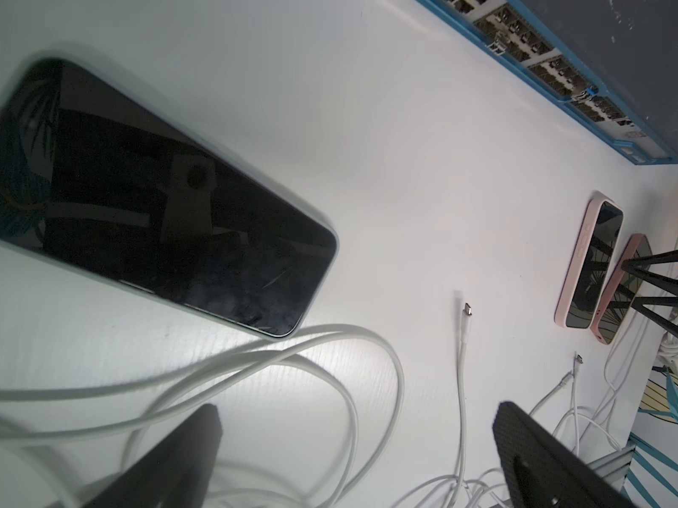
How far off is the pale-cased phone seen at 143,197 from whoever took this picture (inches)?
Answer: 5.3 in.
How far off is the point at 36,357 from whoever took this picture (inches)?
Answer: 5.2 in.
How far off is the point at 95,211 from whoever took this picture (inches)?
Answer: 5.1 in.
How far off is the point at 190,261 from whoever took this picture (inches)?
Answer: 5.8 in.
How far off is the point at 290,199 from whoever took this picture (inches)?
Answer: 6.6 in.
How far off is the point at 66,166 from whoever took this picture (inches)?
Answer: 4.8 in.
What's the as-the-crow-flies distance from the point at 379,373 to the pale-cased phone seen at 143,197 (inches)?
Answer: 7.3 in.
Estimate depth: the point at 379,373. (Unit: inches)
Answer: 8.7 in.
